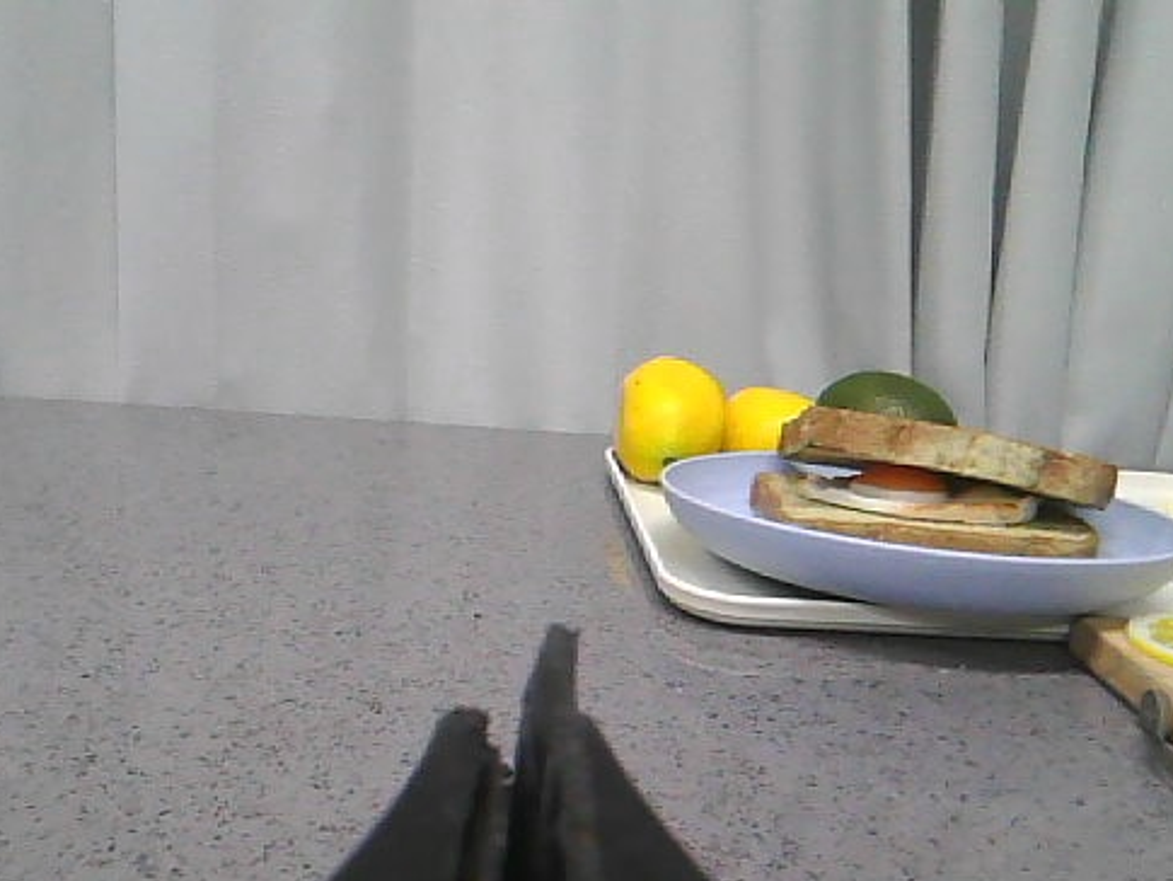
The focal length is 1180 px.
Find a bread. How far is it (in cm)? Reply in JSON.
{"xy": [825, 434], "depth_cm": 50.5}
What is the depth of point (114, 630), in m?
0.426
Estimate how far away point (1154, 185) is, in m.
0.767
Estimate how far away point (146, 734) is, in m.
0.354
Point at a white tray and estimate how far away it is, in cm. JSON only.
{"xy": [702, 582], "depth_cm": 50.4}
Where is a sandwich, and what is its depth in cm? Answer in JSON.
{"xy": [939, 485], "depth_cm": 51.4}
